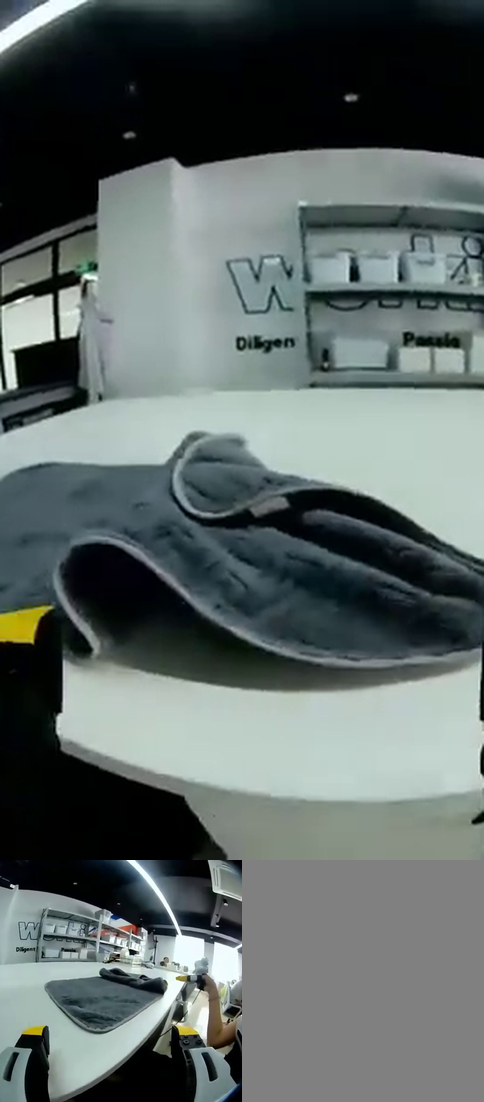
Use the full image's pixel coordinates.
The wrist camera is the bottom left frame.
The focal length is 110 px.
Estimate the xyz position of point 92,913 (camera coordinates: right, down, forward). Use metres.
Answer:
(-0.902, -2.295, 2.989)

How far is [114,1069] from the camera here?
0.339ft

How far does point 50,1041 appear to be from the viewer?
0.371 ft

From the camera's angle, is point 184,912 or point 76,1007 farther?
point 184,912

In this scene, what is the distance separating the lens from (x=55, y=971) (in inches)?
21.76

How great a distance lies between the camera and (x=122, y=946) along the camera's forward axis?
3.666 metres

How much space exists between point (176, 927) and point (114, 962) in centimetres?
403.5

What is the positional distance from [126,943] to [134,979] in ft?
12.051

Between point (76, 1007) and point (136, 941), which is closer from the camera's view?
point (76, 1007)

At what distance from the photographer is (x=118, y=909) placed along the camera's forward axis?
11.101 ft

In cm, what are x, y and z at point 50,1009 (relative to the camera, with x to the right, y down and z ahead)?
(-15.5, 6.4, 19.5)

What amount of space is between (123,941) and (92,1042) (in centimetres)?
388.1

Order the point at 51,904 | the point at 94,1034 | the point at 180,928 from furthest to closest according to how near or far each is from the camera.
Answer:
the point at 180,928 → the point at 51,904 → the point at 94,1034

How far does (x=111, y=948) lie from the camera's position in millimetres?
4036

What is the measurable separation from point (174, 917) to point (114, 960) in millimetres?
3173

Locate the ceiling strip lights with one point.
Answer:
(157, 891)

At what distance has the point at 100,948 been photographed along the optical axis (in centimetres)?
362.1

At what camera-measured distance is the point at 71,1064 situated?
9.0cm
